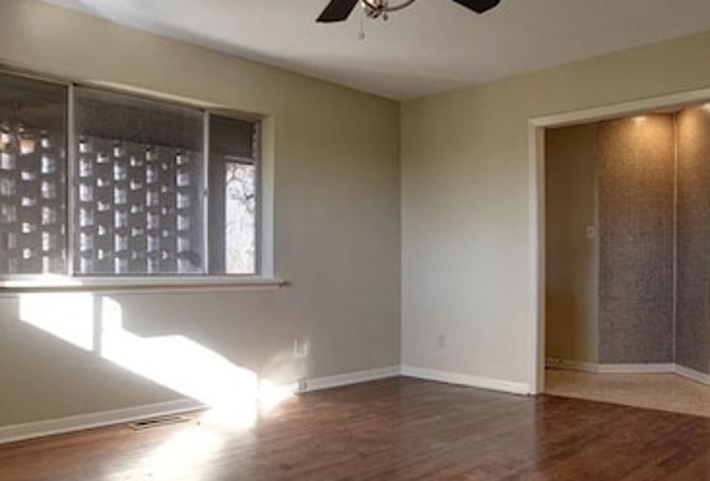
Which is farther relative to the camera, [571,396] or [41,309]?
[571,396]

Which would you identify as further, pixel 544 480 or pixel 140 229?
pixel 140 229

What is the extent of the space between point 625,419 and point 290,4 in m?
3.41

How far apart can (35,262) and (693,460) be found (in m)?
3.96

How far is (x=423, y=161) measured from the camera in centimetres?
595

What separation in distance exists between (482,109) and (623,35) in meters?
1.46

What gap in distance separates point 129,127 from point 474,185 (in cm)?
276

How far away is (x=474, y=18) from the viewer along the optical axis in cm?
401

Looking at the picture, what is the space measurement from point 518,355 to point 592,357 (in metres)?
1.46

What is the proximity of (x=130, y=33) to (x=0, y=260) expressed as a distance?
167cm

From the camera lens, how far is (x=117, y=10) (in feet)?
13.6

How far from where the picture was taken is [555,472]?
9.98 feet

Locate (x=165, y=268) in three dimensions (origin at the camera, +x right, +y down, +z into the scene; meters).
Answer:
(-1.32, 0.21, 4.67)

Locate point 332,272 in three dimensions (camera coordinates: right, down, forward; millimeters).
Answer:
(-177, 281, 5526)

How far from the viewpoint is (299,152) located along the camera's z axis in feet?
17.5

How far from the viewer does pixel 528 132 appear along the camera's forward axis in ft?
16.8

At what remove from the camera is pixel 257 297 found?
5.01 metres

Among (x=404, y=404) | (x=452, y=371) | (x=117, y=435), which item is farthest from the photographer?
(x=452, y=371)

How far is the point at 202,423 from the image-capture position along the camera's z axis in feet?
13.8

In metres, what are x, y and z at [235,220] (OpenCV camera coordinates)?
(-0.91, -0.15, 5.09)

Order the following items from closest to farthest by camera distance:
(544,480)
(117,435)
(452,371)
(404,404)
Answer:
(544,480) → (117,435) → (404,404) → (452,371)

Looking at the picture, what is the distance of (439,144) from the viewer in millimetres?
5826
